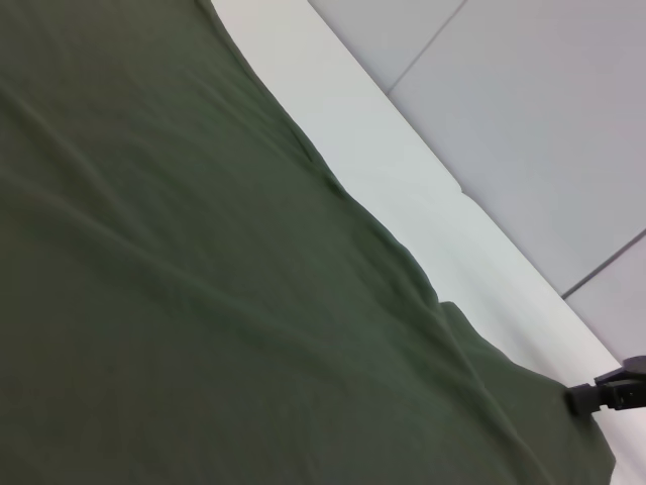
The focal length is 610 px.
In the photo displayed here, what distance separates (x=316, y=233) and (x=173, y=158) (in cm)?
11.9

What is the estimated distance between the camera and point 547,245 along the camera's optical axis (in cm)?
77.1

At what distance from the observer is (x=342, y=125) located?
68.4 cm

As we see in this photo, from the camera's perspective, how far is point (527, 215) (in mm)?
786

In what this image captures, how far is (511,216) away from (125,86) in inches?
21.05

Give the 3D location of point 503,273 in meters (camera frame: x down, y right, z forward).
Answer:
(0.030, 0.206, 0.682)

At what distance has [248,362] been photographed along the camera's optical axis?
1.042 feet

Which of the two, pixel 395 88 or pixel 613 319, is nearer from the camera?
pixel 613 319

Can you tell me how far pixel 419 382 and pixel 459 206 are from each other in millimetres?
398

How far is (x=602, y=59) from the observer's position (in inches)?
28.79

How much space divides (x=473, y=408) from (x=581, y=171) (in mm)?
444

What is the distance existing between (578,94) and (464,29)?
18.1 cm

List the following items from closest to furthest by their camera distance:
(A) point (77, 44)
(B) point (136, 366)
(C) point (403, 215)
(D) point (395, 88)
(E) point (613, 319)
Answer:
1. (B) point (136, 366)
2. (A) point (77, 44)
3. (C) point (403, 215)
4. (E) point (613, 319)
5. (D) point (395, 88)

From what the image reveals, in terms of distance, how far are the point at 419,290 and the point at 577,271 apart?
360 mm

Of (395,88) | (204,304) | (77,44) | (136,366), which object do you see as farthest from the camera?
(395,88)

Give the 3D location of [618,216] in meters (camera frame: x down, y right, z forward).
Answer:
(-0.035, 0.352, 0.723)

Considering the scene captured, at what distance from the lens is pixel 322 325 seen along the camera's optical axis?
1.250 ft

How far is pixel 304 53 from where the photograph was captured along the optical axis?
784 mm

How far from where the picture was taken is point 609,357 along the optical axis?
71.2 centimetres

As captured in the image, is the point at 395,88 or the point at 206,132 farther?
the point at 395,88

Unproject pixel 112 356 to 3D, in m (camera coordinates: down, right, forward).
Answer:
(0.047, -0.088, 0.267)

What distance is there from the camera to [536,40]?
30.58 inches
